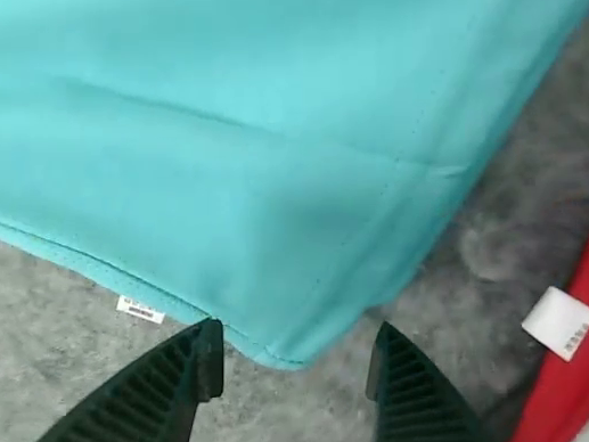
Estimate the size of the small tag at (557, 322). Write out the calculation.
Actual size ~ 1.5 cm
Edge pixels: (544, 344), (573, 297)
Size in the image = sqrt((573 - 544)**2 + (344 - 297)**2) = 55 px
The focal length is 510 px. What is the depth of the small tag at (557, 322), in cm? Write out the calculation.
Distance = focal length * actual size / size in the image = 510 * 1.5 / 55 = 13.9 cm
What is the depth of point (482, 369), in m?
0.164
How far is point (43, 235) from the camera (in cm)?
12.9
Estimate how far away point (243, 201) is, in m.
0.128
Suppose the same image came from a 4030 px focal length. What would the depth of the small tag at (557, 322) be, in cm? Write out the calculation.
Distance = focal length * actual size / size in the image = 4030 * 1.5 / 55 = 109.9 cm
